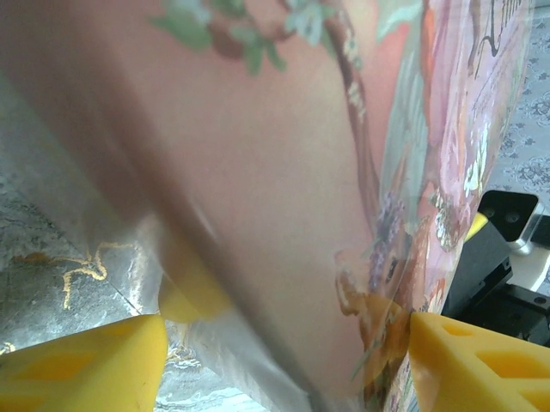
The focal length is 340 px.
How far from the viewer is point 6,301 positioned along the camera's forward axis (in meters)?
0.089

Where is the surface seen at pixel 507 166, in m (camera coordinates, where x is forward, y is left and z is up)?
(0.621, -0.425, 0.074)

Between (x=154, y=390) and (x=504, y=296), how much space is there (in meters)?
0.212

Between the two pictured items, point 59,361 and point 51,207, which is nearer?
point 59,361

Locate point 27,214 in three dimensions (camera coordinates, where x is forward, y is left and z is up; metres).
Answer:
(0.090, 0.068, -0.002)

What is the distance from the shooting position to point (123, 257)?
0.355 feet

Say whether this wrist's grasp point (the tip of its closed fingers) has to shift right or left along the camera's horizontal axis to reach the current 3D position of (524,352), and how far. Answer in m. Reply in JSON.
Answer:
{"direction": "right", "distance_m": 0.049}

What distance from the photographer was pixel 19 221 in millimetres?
88

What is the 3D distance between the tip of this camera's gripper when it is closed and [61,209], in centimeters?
7.2

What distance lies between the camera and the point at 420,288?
0.096 metres

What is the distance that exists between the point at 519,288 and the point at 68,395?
0.244 meters

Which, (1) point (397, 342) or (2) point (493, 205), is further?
(2) point (493, 205)

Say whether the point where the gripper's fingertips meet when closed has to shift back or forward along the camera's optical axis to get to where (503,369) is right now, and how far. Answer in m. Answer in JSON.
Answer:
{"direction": "back", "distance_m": 0.022}

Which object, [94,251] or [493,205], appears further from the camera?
[493,205]

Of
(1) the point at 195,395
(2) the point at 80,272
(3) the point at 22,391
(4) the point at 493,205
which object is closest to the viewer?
(3) the point at 22,391

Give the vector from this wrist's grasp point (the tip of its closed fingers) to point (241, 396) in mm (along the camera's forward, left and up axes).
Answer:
(88, 21, -68)

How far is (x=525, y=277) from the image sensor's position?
0.232 meters

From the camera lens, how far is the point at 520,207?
0.801 ft

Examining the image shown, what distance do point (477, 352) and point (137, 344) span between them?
0.074m

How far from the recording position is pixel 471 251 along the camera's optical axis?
0.187m

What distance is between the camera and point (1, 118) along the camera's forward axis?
81mm

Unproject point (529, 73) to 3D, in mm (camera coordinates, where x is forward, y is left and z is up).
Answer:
(605, -455, 242)

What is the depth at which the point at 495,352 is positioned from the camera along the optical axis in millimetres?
69

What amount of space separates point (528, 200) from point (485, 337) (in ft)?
0.720

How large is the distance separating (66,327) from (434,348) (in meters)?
0.104

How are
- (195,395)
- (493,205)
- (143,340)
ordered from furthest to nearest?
(493,205), (195,395), (143,340)
